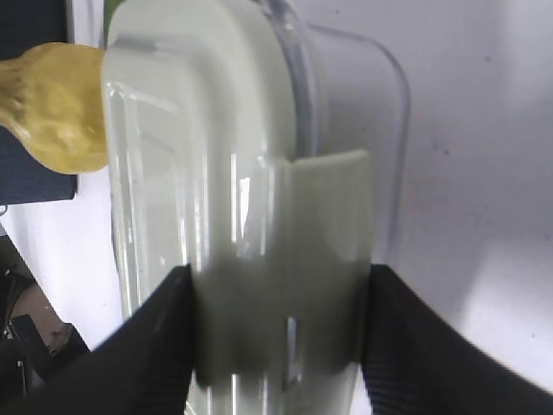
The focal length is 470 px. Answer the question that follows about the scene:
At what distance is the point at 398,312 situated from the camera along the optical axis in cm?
9.1

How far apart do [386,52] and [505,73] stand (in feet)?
0.12

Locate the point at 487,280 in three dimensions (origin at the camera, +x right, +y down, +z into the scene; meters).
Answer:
(0.058, 0.020, 0.129)

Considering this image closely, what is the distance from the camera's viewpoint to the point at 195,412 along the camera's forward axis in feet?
0.41

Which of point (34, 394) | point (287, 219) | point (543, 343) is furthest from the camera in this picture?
point (543, 343)

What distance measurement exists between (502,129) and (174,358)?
0.09 metres

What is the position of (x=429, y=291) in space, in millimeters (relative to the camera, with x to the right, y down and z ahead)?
(47, 26, 145)

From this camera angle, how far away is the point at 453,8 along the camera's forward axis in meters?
0.12

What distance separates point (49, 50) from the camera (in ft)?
0.84

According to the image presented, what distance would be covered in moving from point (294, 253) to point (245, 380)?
3.6cm

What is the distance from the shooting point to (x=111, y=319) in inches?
15.51

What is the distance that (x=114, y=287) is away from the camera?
1.227 feet

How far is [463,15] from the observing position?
0.12 meters

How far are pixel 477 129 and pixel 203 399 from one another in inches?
3.90

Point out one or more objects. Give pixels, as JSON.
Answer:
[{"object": "lunch box", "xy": [216, 129]}]

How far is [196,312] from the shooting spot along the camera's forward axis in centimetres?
10.6

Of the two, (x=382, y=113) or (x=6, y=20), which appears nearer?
(x=382, y=113)

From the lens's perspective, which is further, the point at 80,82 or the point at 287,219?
the point at 80,82
